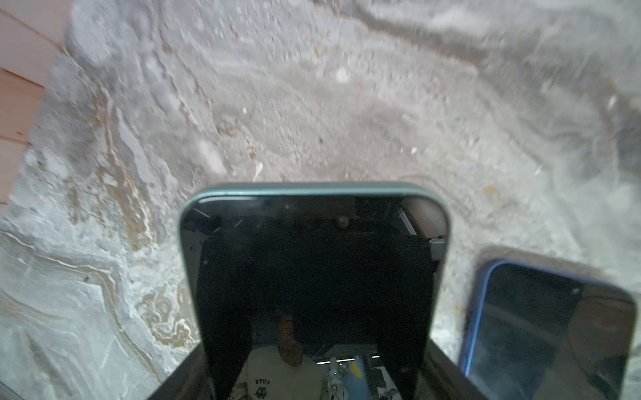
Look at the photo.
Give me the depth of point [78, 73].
The camera is 0.204 meters from point [78, 73].
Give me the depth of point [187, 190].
The camera is 0.177 meters from point [187, 190].
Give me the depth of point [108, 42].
The camera is 0.200 meters from point [108, 42].
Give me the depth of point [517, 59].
The camera is 0.141 meters from point [517, 59].
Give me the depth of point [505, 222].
The camera is 0.137 meters from point [505, 222].
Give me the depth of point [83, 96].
The camera is 0.201 meters from point [83, 96].
